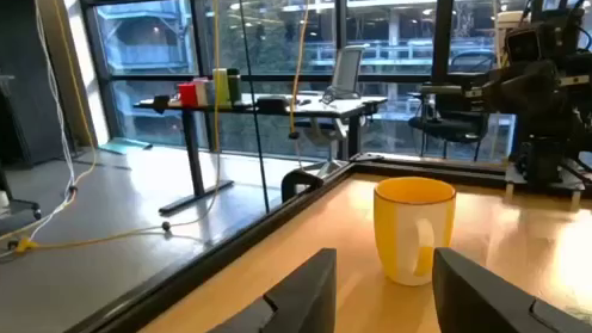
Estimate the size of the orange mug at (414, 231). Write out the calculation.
Physical size ~ 12.3 cm
Edge pixels: (414, 177), (414, 285)
Size in the image = 285 - 177 = 108 px
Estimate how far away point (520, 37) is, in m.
0.532
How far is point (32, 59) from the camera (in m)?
3.767
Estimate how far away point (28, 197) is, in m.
3.143
